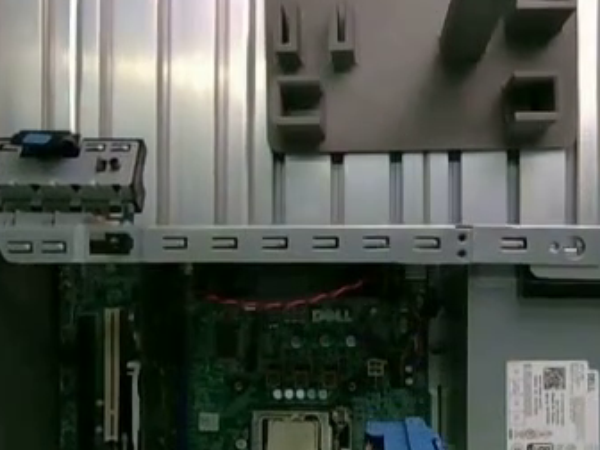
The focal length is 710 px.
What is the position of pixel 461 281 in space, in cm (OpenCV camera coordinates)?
(7.9, 2.7, 33.8)

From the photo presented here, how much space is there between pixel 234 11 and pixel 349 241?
0.257m

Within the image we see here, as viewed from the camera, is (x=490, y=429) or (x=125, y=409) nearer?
(x=490, y=429)

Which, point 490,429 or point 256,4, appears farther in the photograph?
point 256,4

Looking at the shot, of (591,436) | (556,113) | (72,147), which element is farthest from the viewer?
(556,113)

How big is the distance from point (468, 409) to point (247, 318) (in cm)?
19.4

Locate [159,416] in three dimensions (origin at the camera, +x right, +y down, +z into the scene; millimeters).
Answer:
(-82, 113, 415)

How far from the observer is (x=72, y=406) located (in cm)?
47.2

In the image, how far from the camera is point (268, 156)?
49.1 cm

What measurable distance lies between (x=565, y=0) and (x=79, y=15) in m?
0.322

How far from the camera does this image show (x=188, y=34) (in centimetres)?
50.6

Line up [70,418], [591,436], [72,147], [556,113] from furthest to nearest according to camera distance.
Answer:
1. [70,418]
2. [556,113]
3. [72,147]
4. [591,436]

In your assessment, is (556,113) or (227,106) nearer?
(556,113)

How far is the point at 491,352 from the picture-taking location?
12.21 inches

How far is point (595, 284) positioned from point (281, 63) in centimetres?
26.2

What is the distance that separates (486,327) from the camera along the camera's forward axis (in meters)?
0.312

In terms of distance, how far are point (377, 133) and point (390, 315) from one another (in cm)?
12.2

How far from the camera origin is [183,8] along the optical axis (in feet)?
1.666

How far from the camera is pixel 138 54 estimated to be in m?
0.508

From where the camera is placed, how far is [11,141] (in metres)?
0.358

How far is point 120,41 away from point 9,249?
0.232m

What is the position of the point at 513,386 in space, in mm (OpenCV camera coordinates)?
(97, 73, 307)

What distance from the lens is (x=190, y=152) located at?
49.8cm
